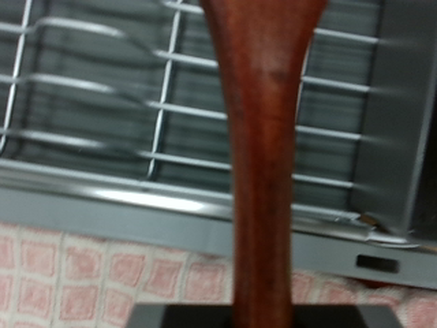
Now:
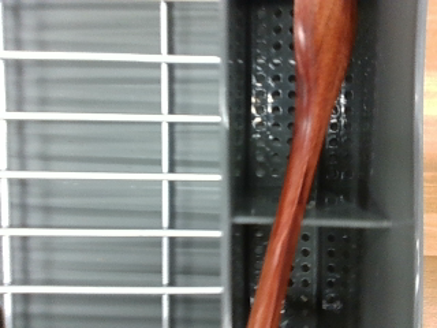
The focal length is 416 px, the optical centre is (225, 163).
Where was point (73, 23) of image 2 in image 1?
out of view
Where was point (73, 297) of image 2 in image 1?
[206, 133]
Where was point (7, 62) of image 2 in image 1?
out of view
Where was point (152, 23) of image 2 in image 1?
out of view
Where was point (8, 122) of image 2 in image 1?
out of view
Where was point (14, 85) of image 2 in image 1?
out of view
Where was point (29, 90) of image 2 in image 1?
out of view
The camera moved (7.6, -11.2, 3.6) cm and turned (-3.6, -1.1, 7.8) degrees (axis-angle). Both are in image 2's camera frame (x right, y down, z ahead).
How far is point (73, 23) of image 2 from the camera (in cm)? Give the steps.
Same point in image 1: out of view, so can't triangulate
Depth ≈ 22.9 cm
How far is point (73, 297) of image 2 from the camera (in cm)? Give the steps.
Same point in image 1: (206, 133)
Lens distortion: small
Corrected for the turn = (206, 133) rotated by (3.6, 1.1, -7.8) degrees = (208, 109)
Disparity in y = 109 - 297 = -188 px
Pixels from centre = 109 - 163 = -54 px
Depth = (focal length · move down - pixels from centre · move ahead) / disparity = (416 · (-11.2) - (-54) · 3.6) / (-188) = (-4659.2 - (-194.4)) / (-188) = -4464.8 / (-188) = 23.7 cm
